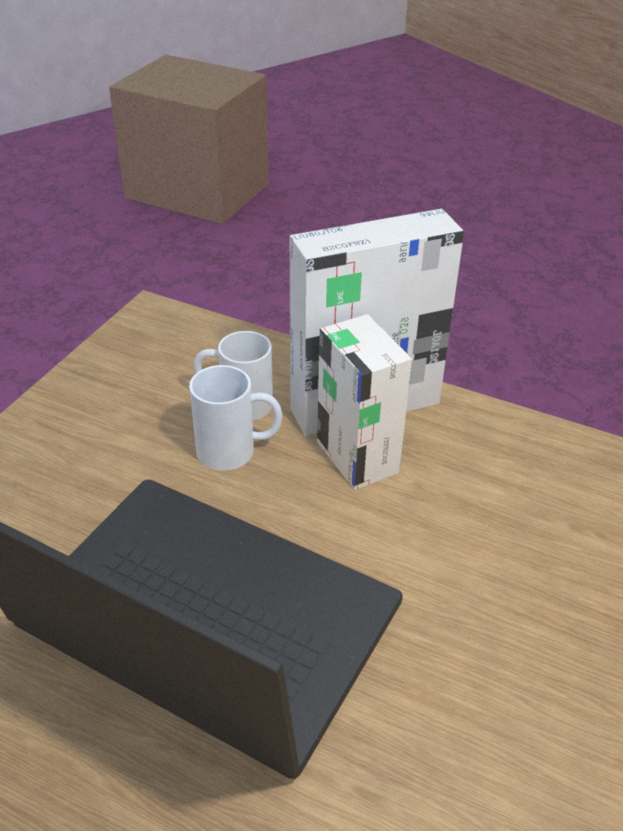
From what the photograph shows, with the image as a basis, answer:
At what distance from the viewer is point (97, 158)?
12.170 feet

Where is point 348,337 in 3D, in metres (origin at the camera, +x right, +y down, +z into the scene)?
(0.042, -0.088, 0.994)

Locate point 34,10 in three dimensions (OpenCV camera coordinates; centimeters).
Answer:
(-116.0, -169.6, 366.9)

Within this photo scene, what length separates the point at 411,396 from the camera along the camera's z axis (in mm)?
1157

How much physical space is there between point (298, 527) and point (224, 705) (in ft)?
1.00

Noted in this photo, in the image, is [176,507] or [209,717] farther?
[176,507]

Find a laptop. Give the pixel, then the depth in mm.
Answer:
[219,592], 934 mm

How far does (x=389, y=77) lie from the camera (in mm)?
4432

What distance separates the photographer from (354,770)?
0.80 m

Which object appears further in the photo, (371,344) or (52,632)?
(371,344)

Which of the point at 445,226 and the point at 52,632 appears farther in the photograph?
the point at 445,226

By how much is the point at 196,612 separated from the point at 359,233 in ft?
1.50

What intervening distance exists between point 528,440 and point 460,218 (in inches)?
93.76

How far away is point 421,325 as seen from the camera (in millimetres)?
1082

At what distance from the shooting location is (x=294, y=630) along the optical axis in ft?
2.95

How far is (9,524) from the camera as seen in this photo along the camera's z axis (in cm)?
101.7

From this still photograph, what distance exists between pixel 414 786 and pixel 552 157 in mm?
3440

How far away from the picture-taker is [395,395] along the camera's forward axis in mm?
992
